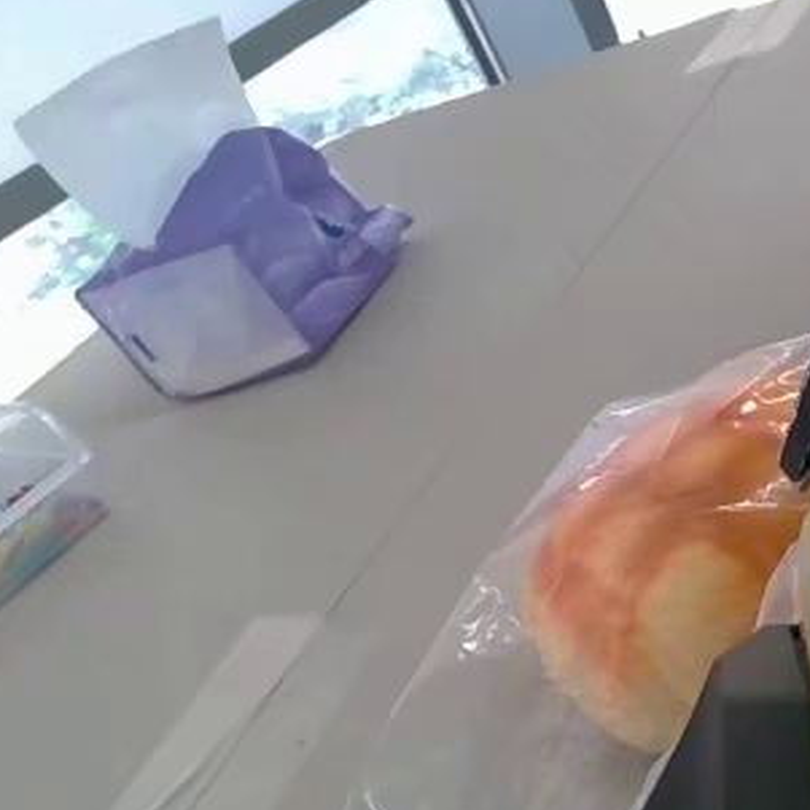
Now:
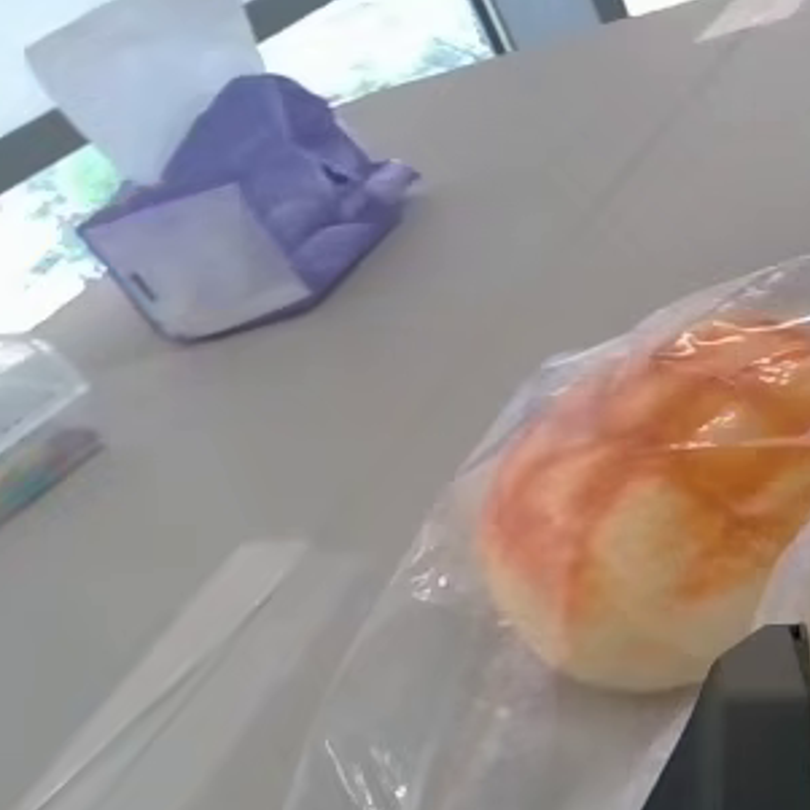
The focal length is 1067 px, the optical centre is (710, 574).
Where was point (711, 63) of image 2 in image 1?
[702, 96]
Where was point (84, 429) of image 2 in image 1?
[89, 496]
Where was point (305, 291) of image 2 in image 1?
[304, 347]
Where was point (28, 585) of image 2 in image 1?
[40, 662]
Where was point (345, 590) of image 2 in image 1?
[363, 669]
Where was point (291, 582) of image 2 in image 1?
[308, 659]
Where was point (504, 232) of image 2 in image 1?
[502, 280]
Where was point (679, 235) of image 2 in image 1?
[680, 282]
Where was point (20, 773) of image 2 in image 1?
out of view
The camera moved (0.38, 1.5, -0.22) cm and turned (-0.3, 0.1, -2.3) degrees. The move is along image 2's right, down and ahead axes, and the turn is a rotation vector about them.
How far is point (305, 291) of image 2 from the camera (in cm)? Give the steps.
Same point in image 1: (304, 347)
Lens distortion: small
Corrected for the turn = (304, 347) rotated by (0.3, -0.1, 2.3) degrees = (311, 325)
Disparity in y = 325 - 291 = 34 px
Pixels from centre = 325 - 574 = -249 px
Depth = (focal length × move down - pixels from centre × move ahead) / disparity = (1067 × 1.5 - (-249) × (-0.22)) / 34 = (1600.5 - 54.78) / 34 = 1545.72 / 34 = 45.5 cm
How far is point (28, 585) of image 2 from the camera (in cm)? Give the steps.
Same point in image 1: (40, 662)
Lens distortion: too large to triangulate
Estimated depth ≈ 35.0 cm
